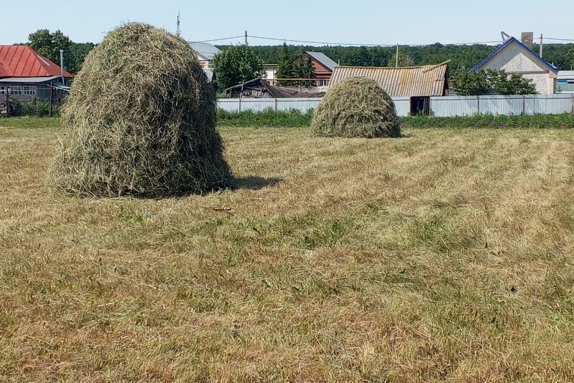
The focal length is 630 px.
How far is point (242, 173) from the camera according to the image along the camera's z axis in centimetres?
1262

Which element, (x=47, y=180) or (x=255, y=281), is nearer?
(x=255, y=281)

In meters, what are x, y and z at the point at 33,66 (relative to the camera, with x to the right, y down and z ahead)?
(-21.67, -10.65, 53.91)

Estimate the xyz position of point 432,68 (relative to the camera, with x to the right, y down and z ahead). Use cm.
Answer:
(953, -809, 4139)

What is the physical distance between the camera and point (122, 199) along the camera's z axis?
9.29 m

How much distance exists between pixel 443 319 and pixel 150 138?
5.95 m

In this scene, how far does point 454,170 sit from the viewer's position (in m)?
12.9

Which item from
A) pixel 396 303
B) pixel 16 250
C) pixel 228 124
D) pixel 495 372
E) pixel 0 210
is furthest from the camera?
pixel 228 124

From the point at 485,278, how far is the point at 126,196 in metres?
5.69

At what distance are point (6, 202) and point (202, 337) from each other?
5.79 metres

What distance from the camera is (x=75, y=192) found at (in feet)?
31.2

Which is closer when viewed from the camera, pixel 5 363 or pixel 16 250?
pixel 5 363

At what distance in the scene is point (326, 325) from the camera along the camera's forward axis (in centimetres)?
459

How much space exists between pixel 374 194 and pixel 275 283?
4.84 meters

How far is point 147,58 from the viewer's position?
9.50m

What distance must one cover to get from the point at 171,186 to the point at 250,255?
12.0ft

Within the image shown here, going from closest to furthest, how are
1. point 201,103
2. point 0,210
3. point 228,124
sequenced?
point 0,210 → point 201,103 → point 228,124

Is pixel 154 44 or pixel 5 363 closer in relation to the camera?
pixel 5 363

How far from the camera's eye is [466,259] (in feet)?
20.7

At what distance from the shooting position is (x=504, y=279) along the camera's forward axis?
18.5ft

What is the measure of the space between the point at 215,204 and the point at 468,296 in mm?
4635

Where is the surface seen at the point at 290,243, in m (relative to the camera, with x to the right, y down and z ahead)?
(0.04, 0.56, 6.84)

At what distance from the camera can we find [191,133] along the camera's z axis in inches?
385
